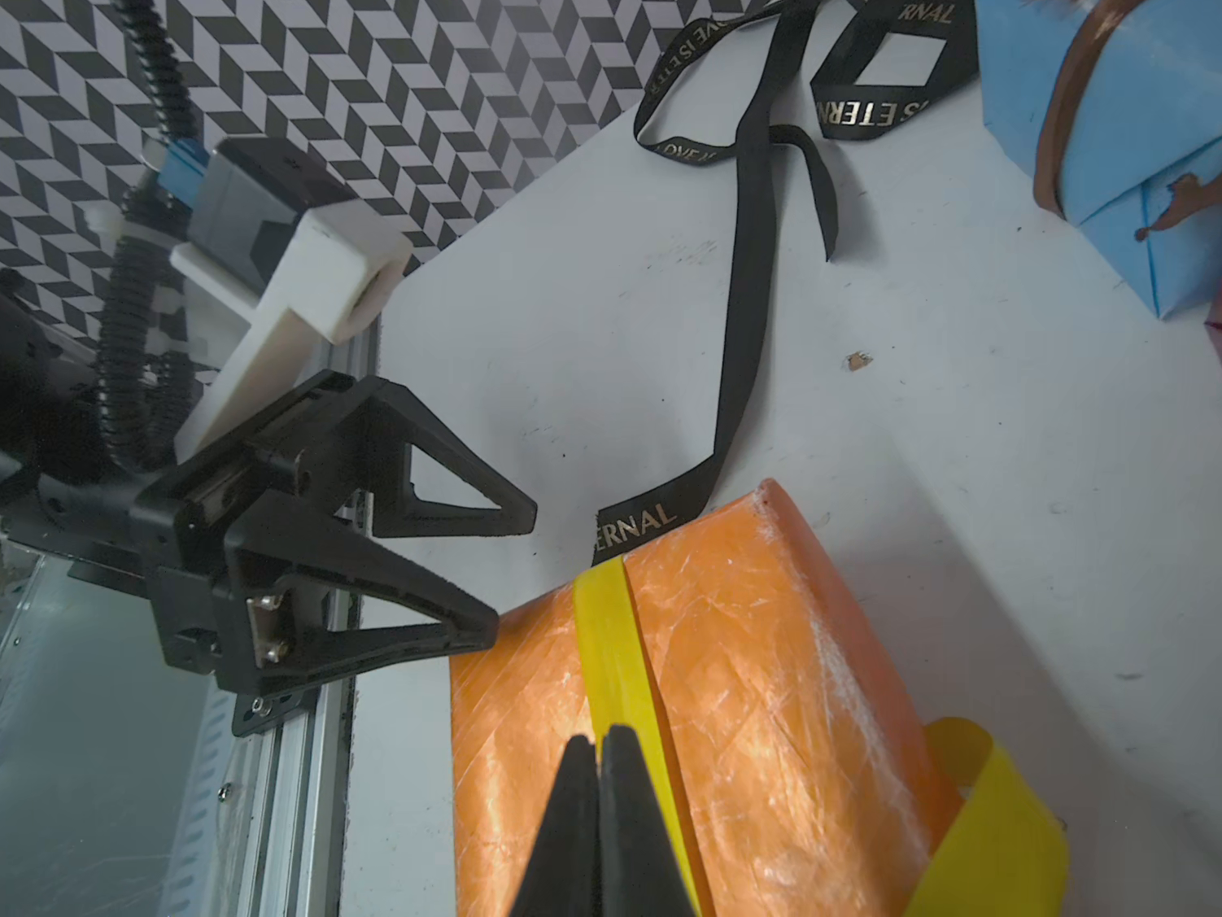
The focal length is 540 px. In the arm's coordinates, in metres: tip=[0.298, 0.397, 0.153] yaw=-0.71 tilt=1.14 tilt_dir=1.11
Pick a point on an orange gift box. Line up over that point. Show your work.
Orange gift box: pixel (811, 786)
Spot straight below the gripper: (690, 794)
Offset right in the picture ~ 0.029 m
Offset up in the picture ~ 0.001 m
Picture right, in the arm's axes = (cos(yaw), sin(yaw)) = (cos(-0.71), sin(-0.71)) = (0.758, -0.652)
Picture up, in the arm's axes = (-sin(yaw), cos(yaw)) = (0.652, 0.758)
Move = offset right * picture right + offset up * picture up = 0.029 * (0.758, -0.652) + 0.001 * (0.652, 0.758) = (0.023, -0.018) m
Target = tip + move = (0.298, 0.397) + (0.023, -0.018) = (0.321, 0.379) m
Length of the move = sqrt(0.023**2 + (-0.018)**2) = 0.029 m
Already lined up (within 0.02 m)? 0.029 >= 0.02, so no
